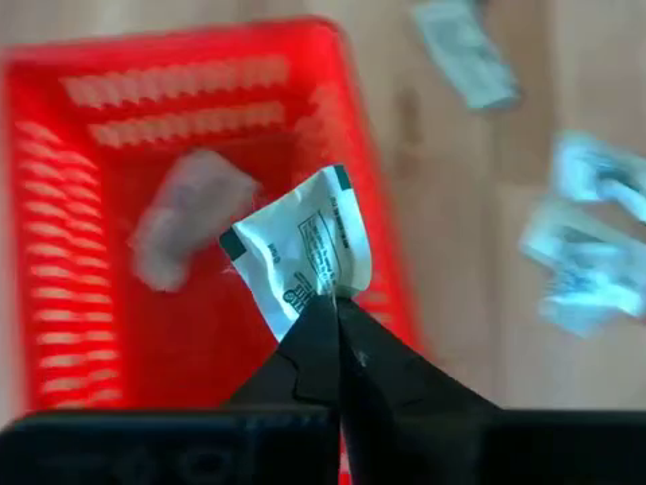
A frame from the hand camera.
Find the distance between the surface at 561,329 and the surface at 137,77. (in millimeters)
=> Just about 209 mm.
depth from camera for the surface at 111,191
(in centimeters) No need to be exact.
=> 18 cm from the camera.
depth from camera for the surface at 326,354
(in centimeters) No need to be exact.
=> It's about 8 cm away.
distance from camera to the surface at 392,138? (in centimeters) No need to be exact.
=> Roughly 21 cm from the viewpoint.
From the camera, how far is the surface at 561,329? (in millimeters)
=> Roughly 207 mm from the viewpoint.
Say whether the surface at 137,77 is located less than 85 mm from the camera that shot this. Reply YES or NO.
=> NO
